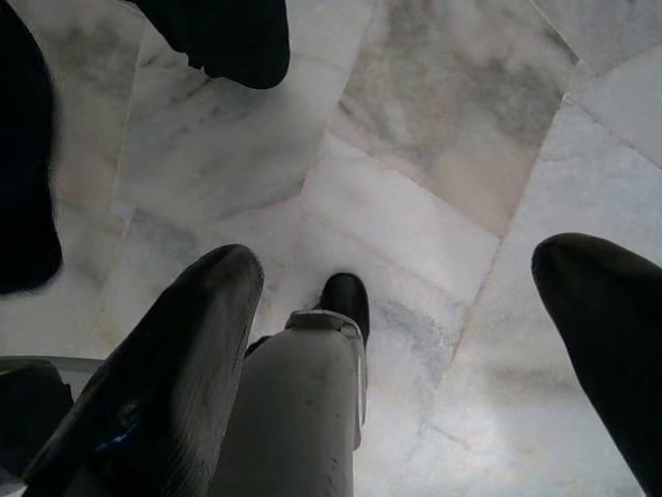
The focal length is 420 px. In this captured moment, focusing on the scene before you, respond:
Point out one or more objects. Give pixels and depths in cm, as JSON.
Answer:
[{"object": "marble floor", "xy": [414, 114], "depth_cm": 57.3}]

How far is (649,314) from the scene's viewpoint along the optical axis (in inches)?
2.62

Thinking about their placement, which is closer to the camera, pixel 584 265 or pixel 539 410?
pixel 584 265

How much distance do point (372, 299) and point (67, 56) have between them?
54.0 cm

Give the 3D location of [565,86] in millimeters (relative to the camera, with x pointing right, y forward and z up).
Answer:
(321, 563, 217)

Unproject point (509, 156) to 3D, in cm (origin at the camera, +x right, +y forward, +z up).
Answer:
(24.7, 57.2, 12.2)

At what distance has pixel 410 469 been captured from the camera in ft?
1.999

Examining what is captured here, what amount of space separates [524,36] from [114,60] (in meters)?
0.564

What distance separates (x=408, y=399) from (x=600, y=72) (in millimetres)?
525

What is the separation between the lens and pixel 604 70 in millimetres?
560

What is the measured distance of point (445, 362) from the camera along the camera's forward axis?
59.4cm

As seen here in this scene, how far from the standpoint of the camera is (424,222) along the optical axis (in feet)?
1.907

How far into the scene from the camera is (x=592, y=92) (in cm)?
56.2

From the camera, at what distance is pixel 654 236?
1.882ft

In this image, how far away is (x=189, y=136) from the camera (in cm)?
57.5

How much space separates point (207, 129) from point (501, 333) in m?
0.505

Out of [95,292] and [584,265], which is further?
[95,292]

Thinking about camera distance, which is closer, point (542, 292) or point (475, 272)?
point (542, 292)
